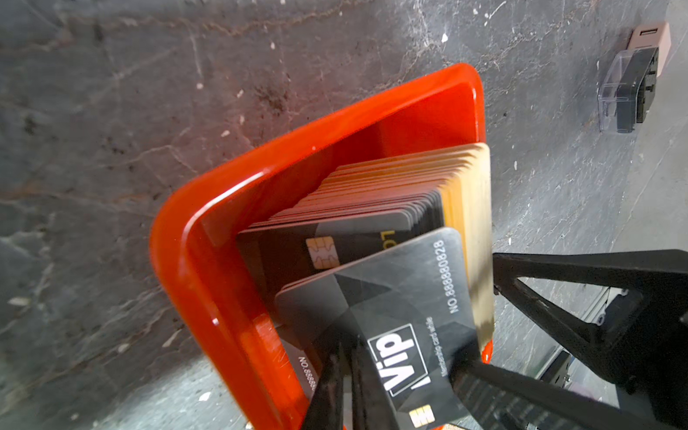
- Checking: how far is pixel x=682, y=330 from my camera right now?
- about 12.5cm
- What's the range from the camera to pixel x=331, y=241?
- about 8.5cm
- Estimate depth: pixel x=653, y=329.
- about 12.7cm
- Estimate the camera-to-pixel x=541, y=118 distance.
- about 21.1cm
